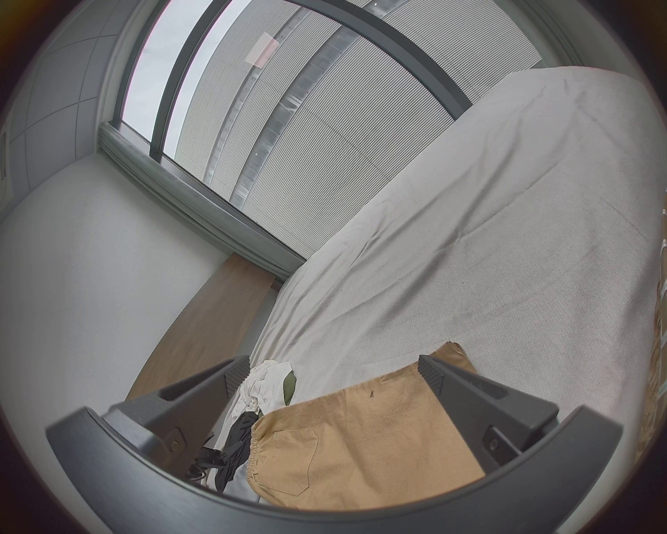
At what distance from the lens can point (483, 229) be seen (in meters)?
0.23

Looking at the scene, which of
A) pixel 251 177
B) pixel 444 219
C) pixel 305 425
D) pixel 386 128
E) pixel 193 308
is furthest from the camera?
pixel 251 177

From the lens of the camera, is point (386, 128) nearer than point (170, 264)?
Yes

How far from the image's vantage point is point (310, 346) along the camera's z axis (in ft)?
1.54

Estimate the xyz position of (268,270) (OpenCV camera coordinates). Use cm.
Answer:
(-50.7, 2.5, 137.7)

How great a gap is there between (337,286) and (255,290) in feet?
2.92

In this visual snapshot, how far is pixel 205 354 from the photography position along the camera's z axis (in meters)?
0.80

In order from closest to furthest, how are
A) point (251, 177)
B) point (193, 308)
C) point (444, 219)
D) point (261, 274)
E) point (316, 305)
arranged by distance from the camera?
point (444, 219)
point (316, 305)
point (193, 308)
point (251, 177)
point (261, 274)

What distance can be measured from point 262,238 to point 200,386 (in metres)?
1.26

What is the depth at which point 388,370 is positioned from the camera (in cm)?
23.4

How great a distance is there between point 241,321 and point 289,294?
0.38 m

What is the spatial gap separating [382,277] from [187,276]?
1.27 metres

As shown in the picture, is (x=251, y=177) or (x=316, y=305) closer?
(x=316, y=305)

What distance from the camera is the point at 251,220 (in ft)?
4.08

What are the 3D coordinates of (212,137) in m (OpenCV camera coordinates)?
(-0.808, -0.872, 0.900)

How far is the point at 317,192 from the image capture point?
105.5 centimetres

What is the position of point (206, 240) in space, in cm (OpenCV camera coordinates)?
(-100.4, -21.8, 124.8)

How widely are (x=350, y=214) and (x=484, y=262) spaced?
0.96 metres

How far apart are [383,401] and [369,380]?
4.1 cm

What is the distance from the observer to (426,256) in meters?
0.31

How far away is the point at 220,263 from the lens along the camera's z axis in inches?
49.15

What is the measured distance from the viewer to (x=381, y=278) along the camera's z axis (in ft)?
1.27
